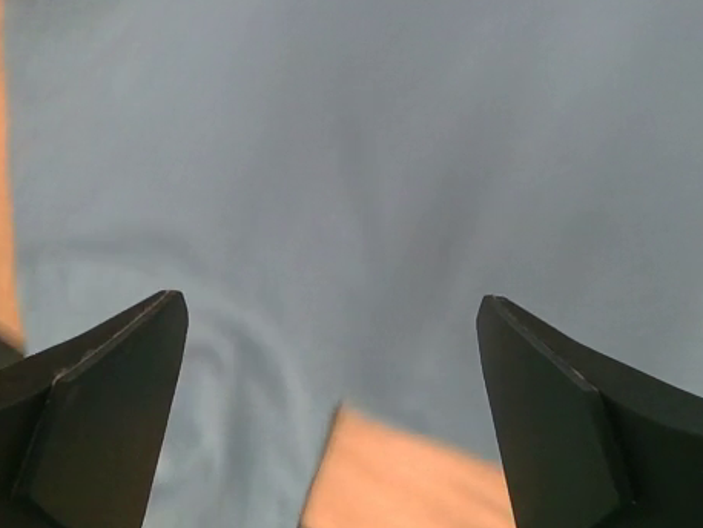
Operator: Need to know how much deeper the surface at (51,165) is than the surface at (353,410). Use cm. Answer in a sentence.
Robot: The surface at (51,165) is farther by 5.9 centimeters.
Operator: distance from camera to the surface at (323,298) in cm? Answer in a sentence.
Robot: Its depth is about 32.5 centimeters.
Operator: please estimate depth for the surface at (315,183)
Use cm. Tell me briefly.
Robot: About 32.5 centimeters.
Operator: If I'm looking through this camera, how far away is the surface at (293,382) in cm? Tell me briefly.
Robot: Maybe 33.1 centimeters.
